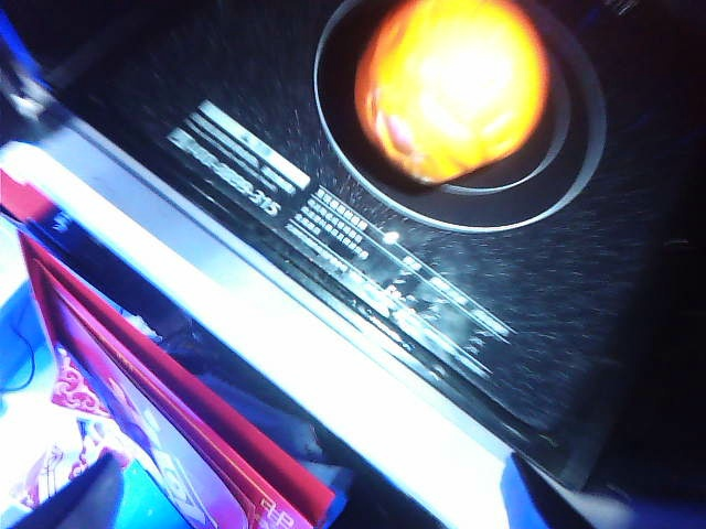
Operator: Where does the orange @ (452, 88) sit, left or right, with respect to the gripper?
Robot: Horizontally, the orange @ (452, 88) is offset from the gripper to the right.
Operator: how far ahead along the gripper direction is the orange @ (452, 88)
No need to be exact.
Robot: Projected onto the approach axis, the distance from the fingertips to the orange @ (452, 88) comes to 5 in.
